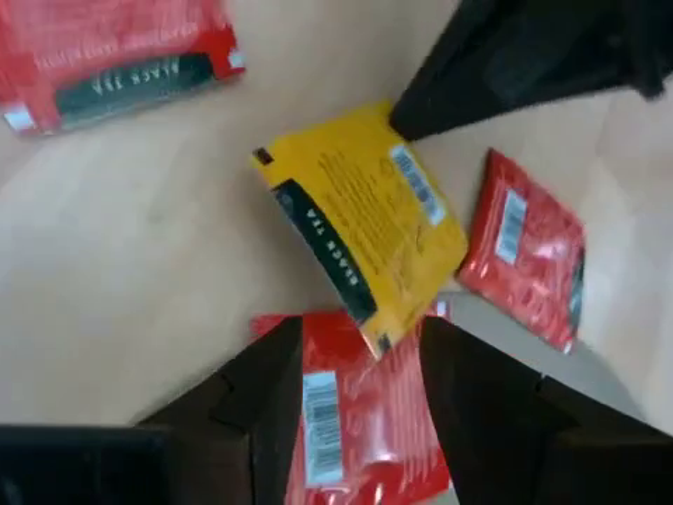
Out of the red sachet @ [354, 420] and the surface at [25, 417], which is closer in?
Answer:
The surface at [25, 417]
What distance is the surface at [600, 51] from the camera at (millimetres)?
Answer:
135 millimetres
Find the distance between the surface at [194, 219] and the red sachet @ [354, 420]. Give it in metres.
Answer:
0.077 metres
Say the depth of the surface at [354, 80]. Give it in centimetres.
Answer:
16.6 centimetres
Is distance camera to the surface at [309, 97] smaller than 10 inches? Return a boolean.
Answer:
True
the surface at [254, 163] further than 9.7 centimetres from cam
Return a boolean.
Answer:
True
